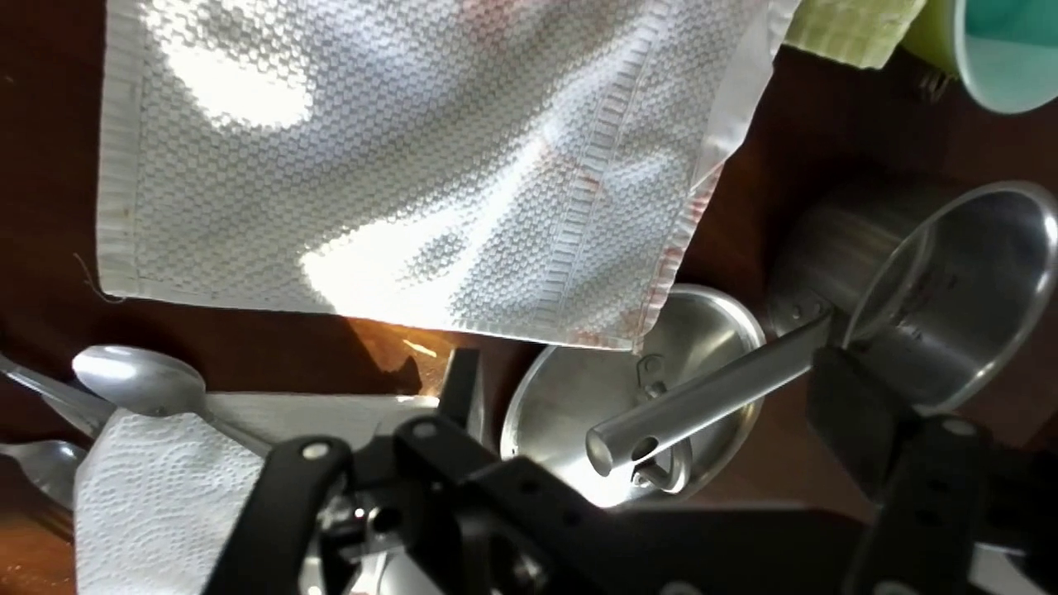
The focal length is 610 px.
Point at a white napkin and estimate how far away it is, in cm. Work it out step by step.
Pixel: (427, 164)
Opposite edges: (100, 174), (717, 174)
Size in pixels = 717 − 100 = 617 px
True size ≈ 27.7 cm
Depth = focal length × true size / size in pixels = 610 × 27.7 / 617 = 27.4 cm
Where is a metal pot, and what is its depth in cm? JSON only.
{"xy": [912, 278], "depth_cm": 39.9}
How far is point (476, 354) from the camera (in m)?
0.148
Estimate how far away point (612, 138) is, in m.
0.296
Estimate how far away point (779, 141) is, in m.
0.343
